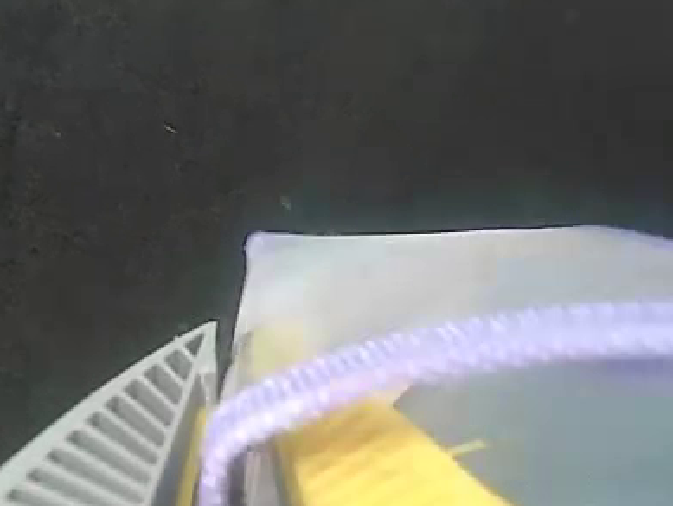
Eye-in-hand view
Report the depth value at the surface at (490, 165).
27.5 centimeters
Give me the depth of the surface at (476, 66).
27.1 centimeters
Can you estimate how far the surface at (476, 66) is from the surface at (597, 170)?
5.7 centimeters
How far does the camera sit from the surface at (448, 99)?
27.1 centimeters
distance from camera to the surface at (284, 149)?
26.6 centimeters
